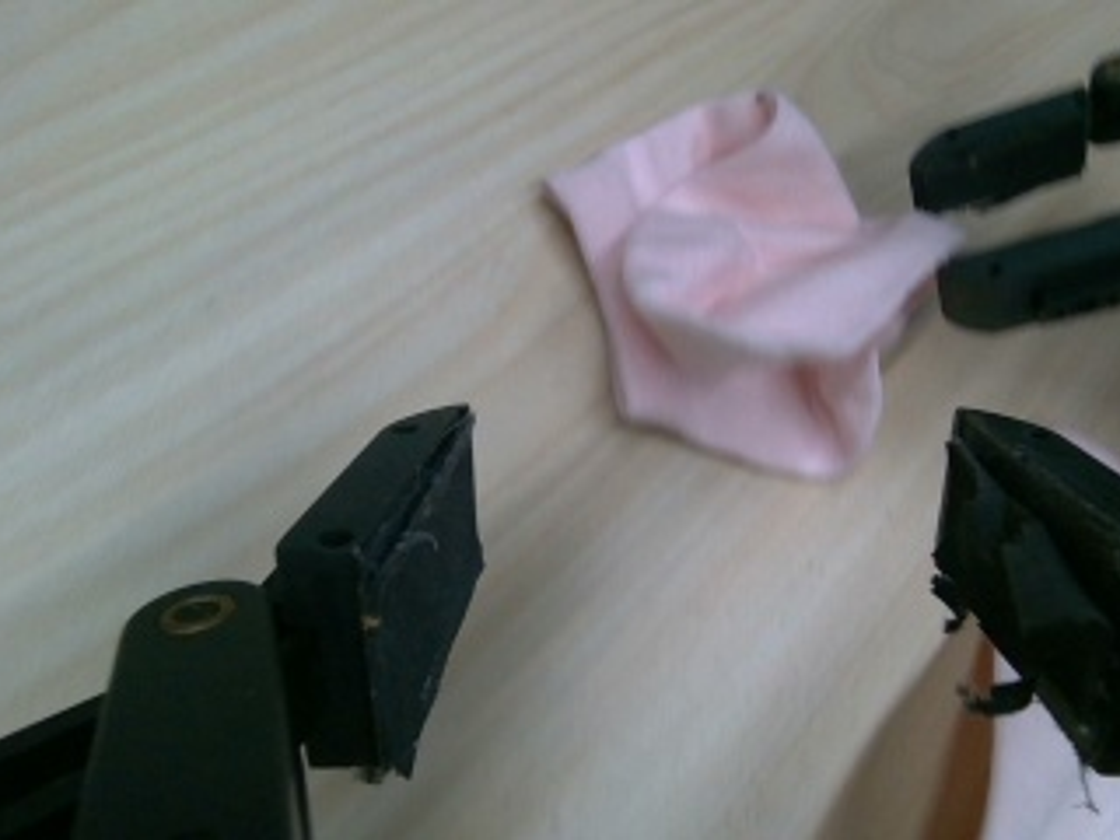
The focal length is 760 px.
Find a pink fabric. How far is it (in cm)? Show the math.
Pixel: (754, 288)
Edges: (660, 424), (797, 113)
Size in the image = sqrt((797 - 660)^2 + (424 - 113)^2) = 340 px
True size: about 8.1 cm
Depth = focal length * true size / size in the image = 760 * 8.1 / 340 = 18.1 cm
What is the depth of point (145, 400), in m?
0.135
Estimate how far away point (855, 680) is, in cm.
17.1
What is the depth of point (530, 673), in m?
0.145
